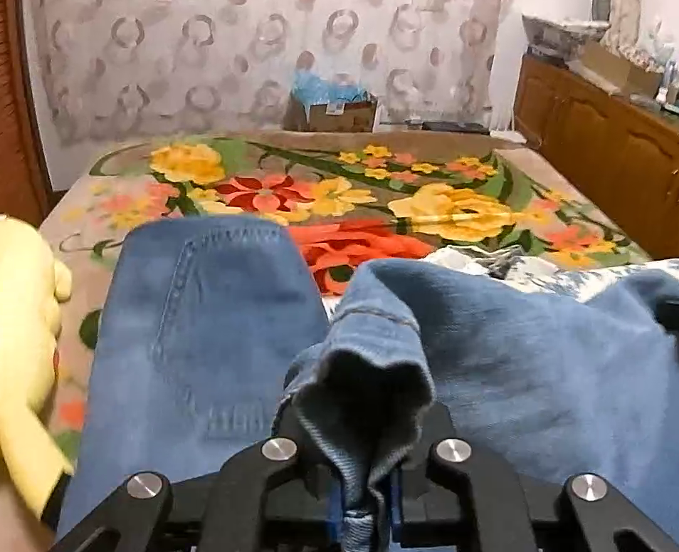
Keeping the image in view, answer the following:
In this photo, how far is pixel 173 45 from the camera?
1.577m

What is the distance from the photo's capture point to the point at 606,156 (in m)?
1.490

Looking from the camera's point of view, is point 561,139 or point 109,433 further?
point 561,139

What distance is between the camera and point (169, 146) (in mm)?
1150

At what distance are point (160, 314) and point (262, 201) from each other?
0.733 metres

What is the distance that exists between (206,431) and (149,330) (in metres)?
0.084

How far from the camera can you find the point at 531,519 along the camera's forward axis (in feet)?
0.201

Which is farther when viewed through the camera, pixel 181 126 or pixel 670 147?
pixel 181 126

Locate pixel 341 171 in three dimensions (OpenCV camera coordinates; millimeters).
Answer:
(5, -272, 1122)

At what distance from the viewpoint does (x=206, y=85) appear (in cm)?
170.9

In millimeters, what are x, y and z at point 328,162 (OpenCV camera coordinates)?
(-32, -306, 1156)

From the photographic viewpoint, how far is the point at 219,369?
0.236 meters

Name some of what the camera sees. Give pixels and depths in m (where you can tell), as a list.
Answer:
- pants [557, 371]
- floral blanket [450, 200]: 1.037 m

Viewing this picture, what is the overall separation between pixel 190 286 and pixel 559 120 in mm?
1973

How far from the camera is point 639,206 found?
1.354m

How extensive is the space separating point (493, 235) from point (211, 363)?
81.0cm

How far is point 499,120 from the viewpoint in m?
2.092

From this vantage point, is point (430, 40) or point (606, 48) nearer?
point (606, 48)
